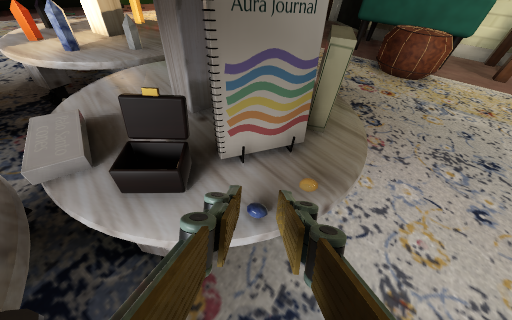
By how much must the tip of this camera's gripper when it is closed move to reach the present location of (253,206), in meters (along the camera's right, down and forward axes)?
(-0.006, 0.004, 0.033)

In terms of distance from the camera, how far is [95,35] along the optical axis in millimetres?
705

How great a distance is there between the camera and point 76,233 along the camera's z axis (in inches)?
14.82

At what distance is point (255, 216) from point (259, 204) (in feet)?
0.047

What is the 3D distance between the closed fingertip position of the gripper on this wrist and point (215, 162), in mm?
126

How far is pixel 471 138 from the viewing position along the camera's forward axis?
73.1 cm

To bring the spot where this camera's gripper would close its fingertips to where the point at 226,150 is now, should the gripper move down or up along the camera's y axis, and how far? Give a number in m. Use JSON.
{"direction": "up", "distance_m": 0.061}

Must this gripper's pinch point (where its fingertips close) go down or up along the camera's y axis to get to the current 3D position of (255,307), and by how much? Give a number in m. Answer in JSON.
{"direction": "down", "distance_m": 0.180}

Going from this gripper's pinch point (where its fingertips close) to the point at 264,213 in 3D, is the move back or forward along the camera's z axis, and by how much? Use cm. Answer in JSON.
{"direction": "forward", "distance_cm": 3.2}

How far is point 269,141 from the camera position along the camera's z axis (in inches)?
12.07

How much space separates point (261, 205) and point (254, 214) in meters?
0.014

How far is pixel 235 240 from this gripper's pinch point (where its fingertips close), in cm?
5.3

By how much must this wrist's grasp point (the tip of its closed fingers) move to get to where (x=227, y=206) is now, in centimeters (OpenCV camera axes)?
(-2.4, -1.3, -4.4)

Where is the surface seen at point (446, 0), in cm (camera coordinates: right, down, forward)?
(106.6, -89.2, 114.1)

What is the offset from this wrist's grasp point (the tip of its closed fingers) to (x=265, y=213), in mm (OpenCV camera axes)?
(7, 12, 33)

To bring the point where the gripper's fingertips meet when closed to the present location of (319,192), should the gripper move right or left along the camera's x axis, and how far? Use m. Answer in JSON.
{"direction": "right", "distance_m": 0.081}

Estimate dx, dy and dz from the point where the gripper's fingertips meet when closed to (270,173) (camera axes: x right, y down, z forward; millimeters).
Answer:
(17, -29, 93)

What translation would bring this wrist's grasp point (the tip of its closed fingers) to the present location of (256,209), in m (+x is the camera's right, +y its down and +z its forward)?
(-0.003, 0.007, 0.030)

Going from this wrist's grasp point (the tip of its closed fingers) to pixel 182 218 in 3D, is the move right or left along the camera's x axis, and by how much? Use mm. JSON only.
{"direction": "left", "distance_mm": 46}

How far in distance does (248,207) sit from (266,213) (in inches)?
0.84
